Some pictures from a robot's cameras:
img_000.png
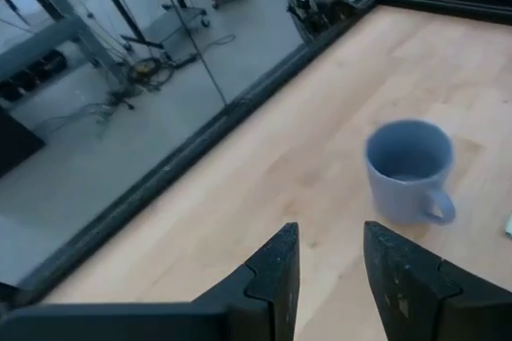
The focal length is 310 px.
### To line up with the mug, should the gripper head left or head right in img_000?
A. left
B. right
B

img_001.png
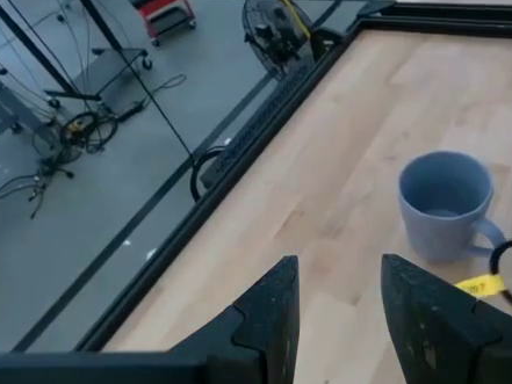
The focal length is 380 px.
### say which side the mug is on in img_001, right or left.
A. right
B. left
A

